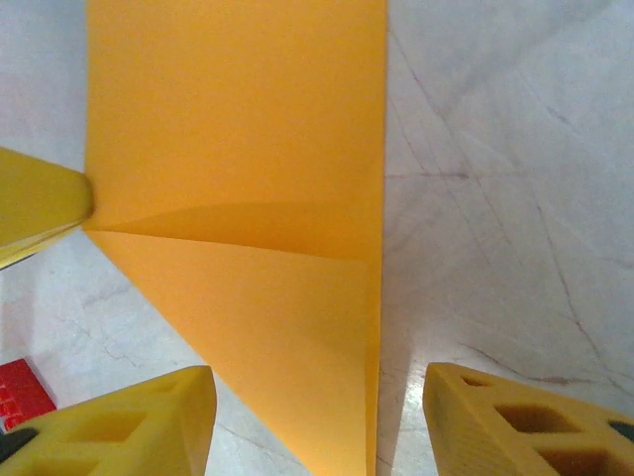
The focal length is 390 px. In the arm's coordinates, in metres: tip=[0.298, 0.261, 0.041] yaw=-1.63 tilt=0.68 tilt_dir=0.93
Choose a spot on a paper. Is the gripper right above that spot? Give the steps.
Paper: pixel (234, 148)
Where the gripper would land: (378, 344)
Error right in the picture ≈ -0.051 m
Error up in the picture ≈ 0.062 m
Picture right, in the arm's axes = (cos(yaw), sin(yaw)) = (cos(-1.63), sin(-1.63)) = (-0.059, -0.998)
Picture up, in the arm's axes = (-sin(yaw), cos(yaw)) = (0.998, -0.059)
Move = error right × picture right + error up × picture up = -0.051 × (-0.059, -0.998) + 0.062 × (0.998, -0.059) = (0.065, 0.047) m
Target = tip + move = (0.298, 0.261) + (0.065, 0.047) = (0.363, 0.308) m
Length of the move = √(0.065² + 0.047²) = 0.080 m
Lined up (within 0.02 m)? 0.080 ≥ 0.02, so no
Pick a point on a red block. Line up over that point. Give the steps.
Red block: pixel (25, 401)
Where the gripper would land: (378, 344)
Error right in the picture ≈ -0.282 m
Error up in the picture ≈ -0.102 m
Picture right, in the arm's axes = (cos(yaw), sin(yaw)) = (cos(-1.63), sin(-1.63)) = (-0.059, -0.998)
Picture up, in the arm's axes = (-sin(yaw), cos(yaw)) = (0.998, -0.059)
Move = error right × picture right + error up × picture up = -0.282 × (-0.059, -0.998) + (-0.102) × (0.998, -0.059) = (-0.085, 0.287) m
Target = tip + move = (0.298, 0.261) + (-0.085, 0.287) = (0.213, 0.548) m
Length of the move = √((-0.085)² + 0.287²) = 0.299 m
Lined up already (within 0.02 m)? 0.299 ≥ 0.02, so no
